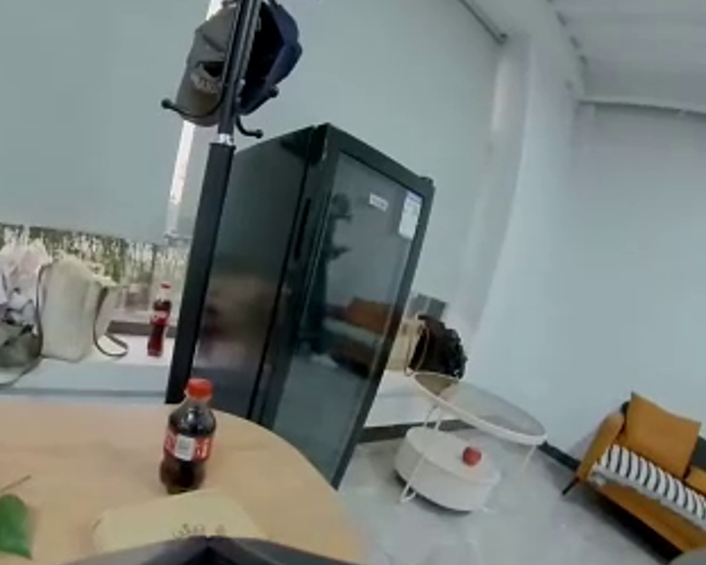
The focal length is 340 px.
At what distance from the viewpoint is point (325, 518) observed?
0.425 meters

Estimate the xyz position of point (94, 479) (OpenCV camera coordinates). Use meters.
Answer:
(-0.308, 0.241, 0.290)

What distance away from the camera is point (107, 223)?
0.899 meters

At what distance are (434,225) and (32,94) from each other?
1.838 meters

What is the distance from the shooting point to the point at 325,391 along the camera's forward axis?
32.67 inches

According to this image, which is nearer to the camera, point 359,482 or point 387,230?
point 387,230

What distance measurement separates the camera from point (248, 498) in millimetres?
399

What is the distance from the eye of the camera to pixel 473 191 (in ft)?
7.221

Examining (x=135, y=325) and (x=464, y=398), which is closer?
(x=135, y=325)

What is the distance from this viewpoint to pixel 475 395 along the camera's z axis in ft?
5.459

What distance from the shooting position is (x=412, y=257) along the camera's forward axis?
946 mm

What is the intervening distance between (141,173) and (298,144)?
1.903ft

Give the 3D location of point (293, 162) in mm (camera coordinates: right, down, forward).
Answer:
(-112, -256, 735)

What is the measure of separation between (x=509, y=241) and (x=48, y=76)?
2.321 m

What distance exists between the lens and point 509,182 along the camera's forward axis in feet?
7.184

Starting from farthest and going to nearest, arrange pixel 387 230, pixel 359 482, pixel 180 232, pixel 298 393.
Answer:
pixel 359 482 → pixel 180 232 → pixel 387 230 → pixel 298 393

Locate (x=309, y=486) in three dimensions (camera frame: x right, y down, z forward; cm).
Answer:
(-5.0, 32.0, 48.5)

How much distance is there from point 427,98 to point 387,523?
1.912 meters

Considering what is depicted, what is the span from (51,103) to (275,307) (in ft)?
2.991

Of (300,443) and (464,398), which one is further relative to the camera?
(464,398)

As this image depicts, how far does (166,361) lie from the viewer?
0.940 metres

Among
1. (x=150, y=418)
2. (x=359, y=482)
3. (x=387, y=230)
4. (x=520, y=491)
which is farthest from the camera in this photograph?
(x=520, y=491)

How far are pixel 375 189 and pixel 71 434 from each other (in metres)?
0.769
